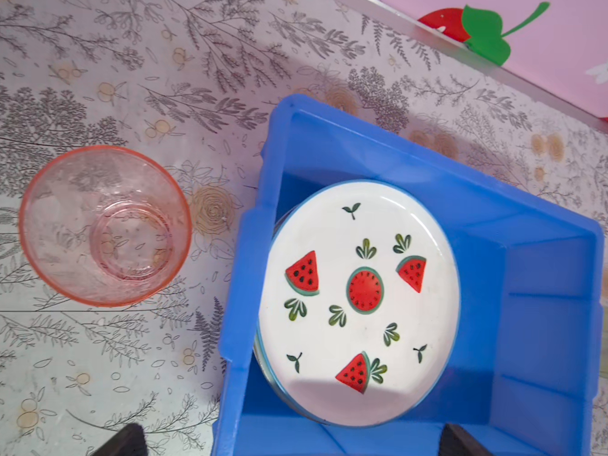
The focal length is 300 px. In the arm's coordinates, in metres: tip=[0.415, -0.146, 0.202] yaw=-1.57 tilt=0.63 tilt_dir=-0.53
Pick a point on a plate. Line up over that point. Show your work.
Plate: pixel (359, 308)
Spot straight below the gripper: (236, 368)
Gap right in the image ≈ 0.125 m
Gap up in the image ≈ 0.027 m
Image right, in the arm's axes = (cos(yaw), sin(yaw)) = (cos(-1.57), sin(-1.57)) = (0.001, -1.000)
Image up, in the arm's axes = (-sin(yaw), cos(yaw)) = (1.000, 0.001)
Move = gap right · image right + gap up · image up = 0.125 · (0.001, -1.000) + 0.027 · (1.000, 0.001) = (0.027, -0.125) m
Target = tip + move = (0.415, -0.146) + (0.027, -0.125) = (0.442, -0.271) m
Distance to move = √(0.027² + (-0.125)²) = 0.128 m
Lined up already (within 0.02 m)? 0.128 ≥ 0.02, so no
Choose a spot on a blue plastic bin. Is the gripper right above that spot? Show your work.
Blue plastic bin: pixel (517, 386)
Spot straight below the gripper: (236, 368)
Gap right in the image ≈ 0.341 m
Gap up in the image ≈ -0.063 m
Image right, in the arm's axes = (cos(yaw), sin(yaw)) = (cos(-1.57), sin(-1.57)) = (0.001, -1.000)
Image up, in the arm's axes = (-sin(yaw), cos(yaw)) = (1.000, 0.001)
Move = gap right · image right + gap up · image up = 0.341 · (0.001, -1.000) + (-0.063) · (1.000, 0.001) = (-0.063, -0.341) m
Target = tip + move = (0.415, -0.146) + (-0.063, -0.341) = (0.352, -0.487) m
Distance to move = √((-0.063)² + (-0.341)²) = 0.347 m
Lined up (within 0.02 m)? 0.347 ≥ 0.02, so no
